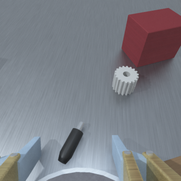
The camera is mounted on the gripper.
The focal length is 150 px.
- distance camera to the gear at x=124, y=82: 6.8 in
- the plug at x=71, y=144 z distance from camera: 5.5 in
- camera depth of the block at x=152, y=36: 7.3 in
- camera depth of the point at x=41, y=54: 9.4 in
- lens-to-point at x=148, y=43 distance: 7.5 in
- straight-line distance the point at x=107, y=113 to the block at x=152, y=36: 4.3 in
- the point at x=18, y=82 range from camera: 7.9 in
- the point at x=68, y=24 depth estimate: 11.7 in
